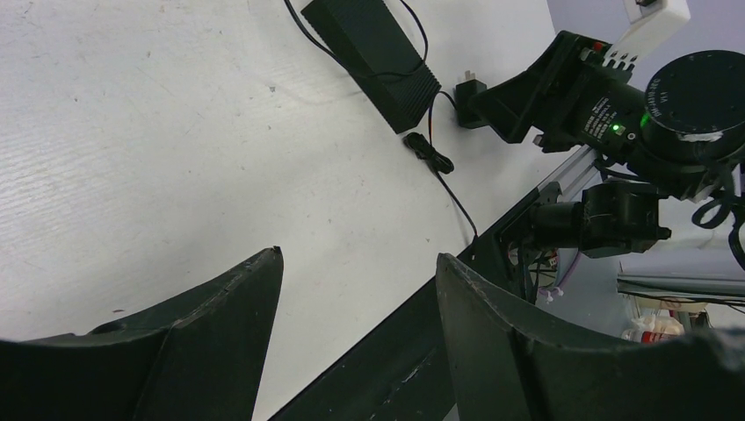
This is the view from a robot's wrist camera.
Quick check: is the hand left or right of the black plug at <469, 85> in the frame? Return JSON.
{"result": "left"}
Hey, is the ribbed black box at <355, 25> off to the right of your fingertips? Return JSON.
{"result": false}
